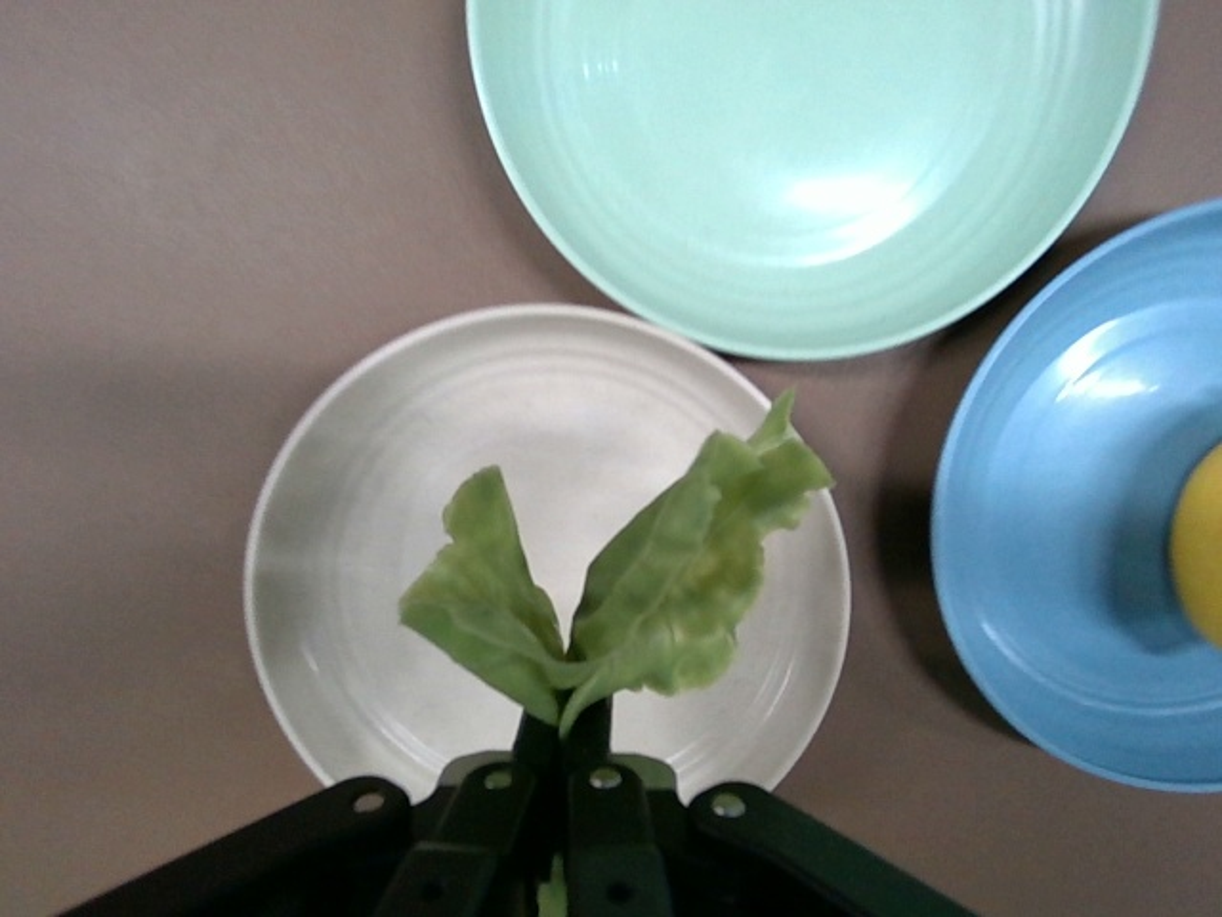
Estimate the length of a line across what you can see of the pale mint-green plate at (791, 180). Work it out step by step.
True size ≈ 16.6 cm
Opposite edges: (512, 179), (1096, 179)
Size in pixels = 1096 - 512 = 584 px
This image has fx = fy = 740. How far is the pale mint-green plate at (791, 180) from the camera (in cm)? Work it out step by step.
Distance = focal length × true size / size in pixels = 740 × 16.6 / 584 = 21.0 cm
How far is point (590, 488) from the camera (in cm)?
24.8
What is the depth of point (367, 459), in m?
0.243
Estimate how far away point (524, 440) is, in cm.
24.5
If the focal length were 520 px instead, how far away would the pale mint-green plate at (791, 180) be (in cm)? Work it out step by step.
Distance = focal length × true size / size in pixels = 520 × 16.6 / 584 = 14.8 cm
